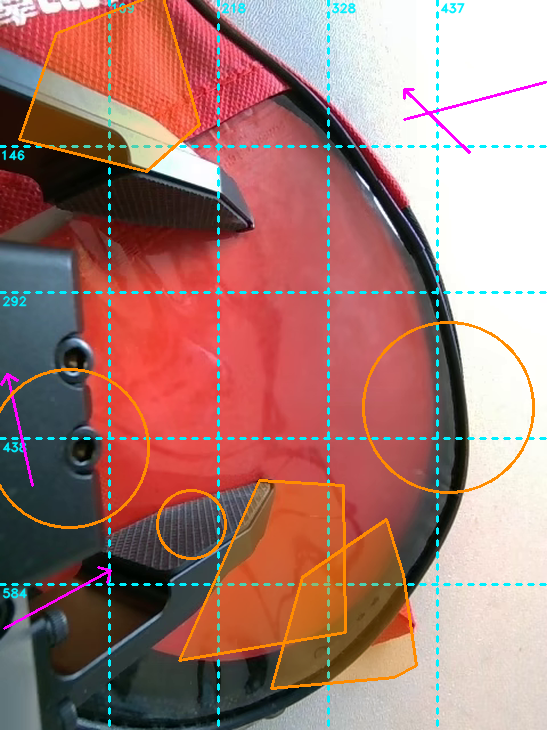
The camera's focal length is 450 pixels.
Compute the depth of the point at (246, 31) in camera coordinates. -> Looks like 137 millimeters.
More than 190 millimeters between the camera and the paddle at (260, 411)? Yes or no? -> No
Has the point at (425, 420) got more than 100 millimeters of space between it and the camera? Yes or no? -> Yes
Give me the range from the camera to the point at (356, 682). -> Maybe 160 millimeters.
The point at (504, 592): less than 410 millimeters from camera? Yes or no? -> Yes
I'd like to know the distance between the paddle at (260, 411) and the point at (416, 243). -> Around 74 millimeters.
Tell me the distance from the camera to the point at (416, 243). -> 143 millimeters, roughly.
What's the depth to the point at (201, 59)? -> Looks like 116 millimeters.
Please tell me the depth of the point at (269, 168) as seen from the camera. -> 127 millimeters or so.
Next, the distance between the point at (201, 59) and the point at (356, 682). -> ~206 millimeters
